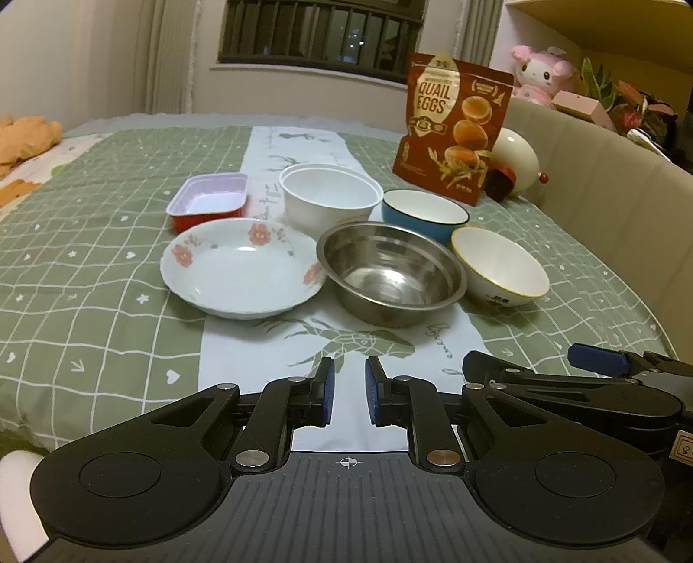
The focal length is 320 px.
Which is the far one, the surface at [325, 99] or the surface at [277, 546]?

surface at [325, 99]

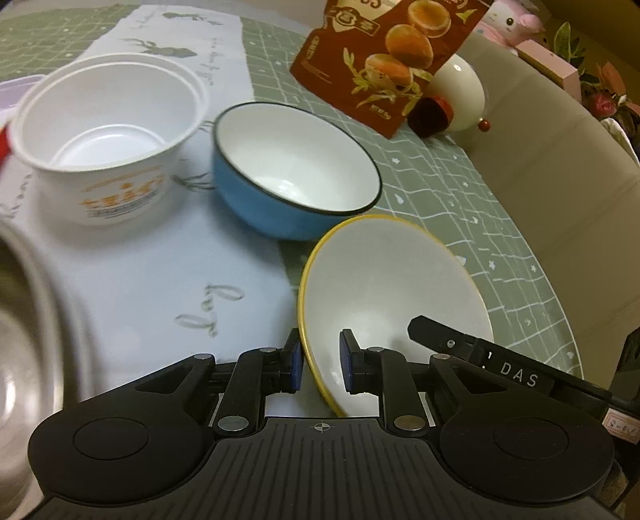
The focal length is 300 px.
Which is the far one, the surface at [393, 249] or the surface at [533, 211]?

surface at [533, 211]

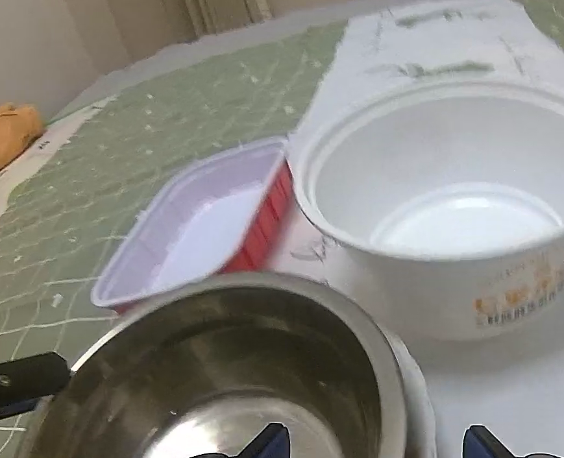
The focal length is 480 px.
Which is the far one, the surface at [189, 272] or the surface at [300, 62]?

surface at [300, 62]

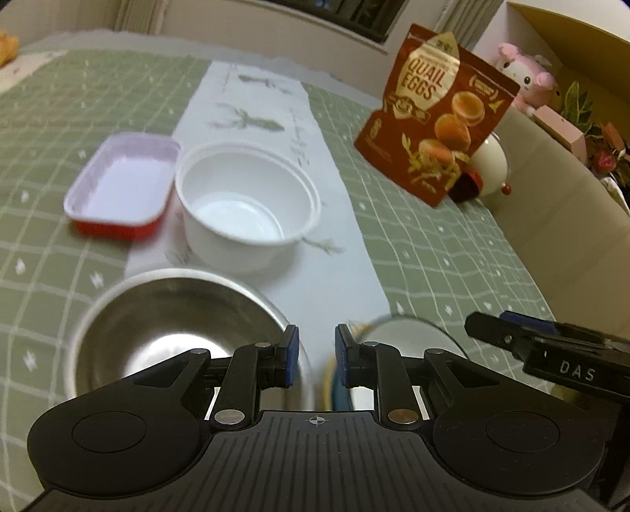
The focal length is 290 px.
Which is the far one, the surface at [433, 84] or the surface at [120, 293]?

surface at [433, 84]

